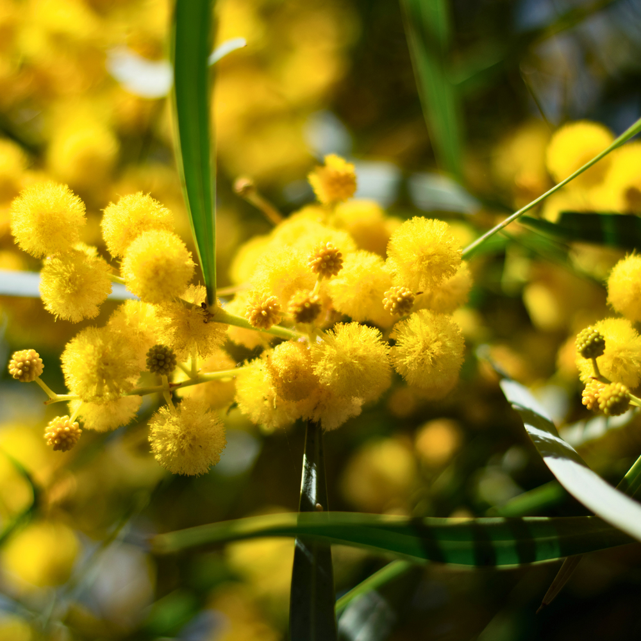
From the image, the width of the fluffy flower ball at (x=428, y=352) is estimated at 1.1 centimetres.
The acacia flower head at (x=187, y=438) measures 1.1 centimetres across.
